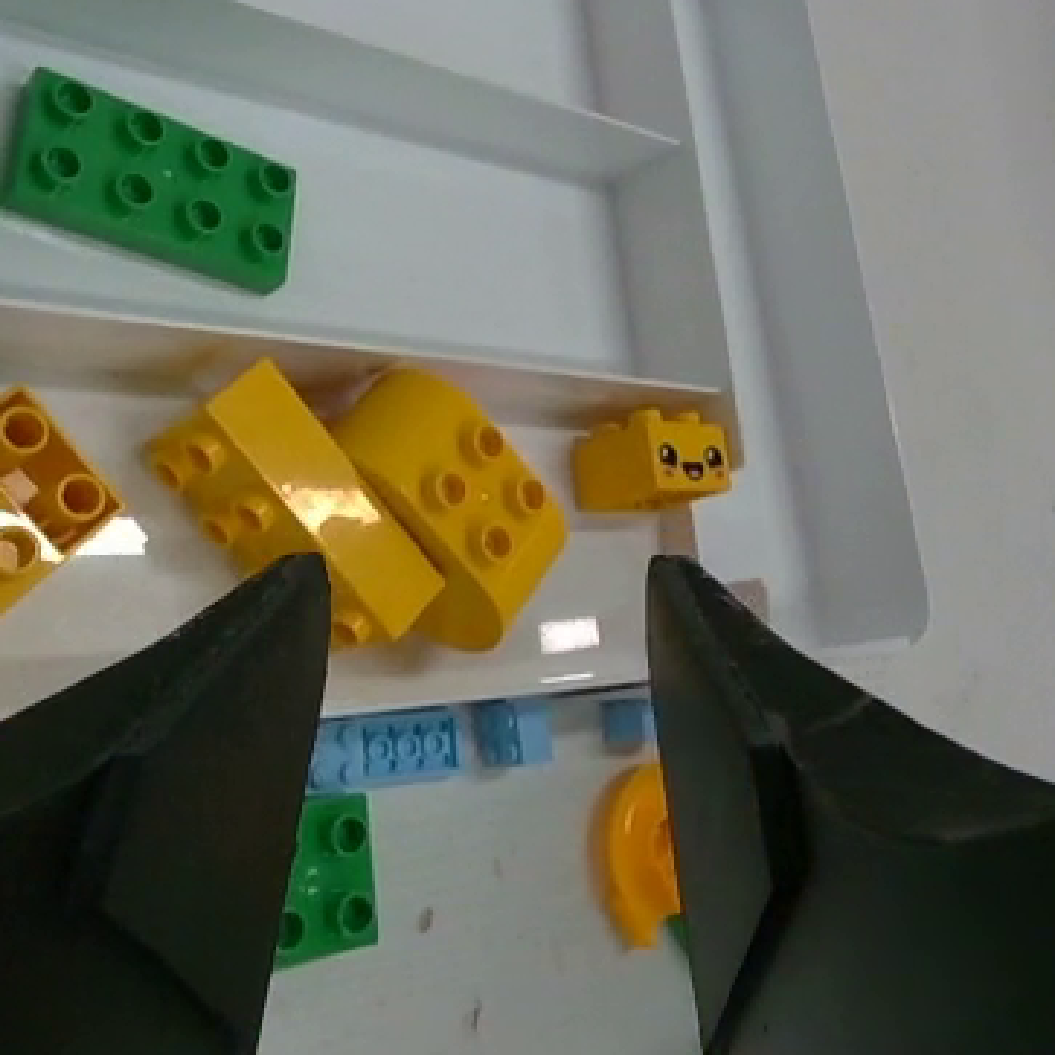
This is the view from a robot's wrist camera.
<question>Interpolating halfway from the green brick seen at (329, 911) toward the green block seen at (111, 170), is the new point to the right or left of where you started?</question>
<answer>left</answer>
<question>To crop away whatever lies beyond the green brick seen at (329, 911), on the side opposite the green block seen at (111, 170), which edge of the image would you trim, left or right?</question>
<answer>right</answer>
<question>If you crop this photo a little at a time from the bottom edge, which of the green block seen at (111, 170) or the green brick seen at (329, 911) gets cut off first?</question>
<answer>the green brick</answer>
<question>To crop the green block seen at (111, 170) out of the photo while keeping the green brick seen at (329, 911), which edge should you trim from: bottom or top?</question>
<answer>top</answer>
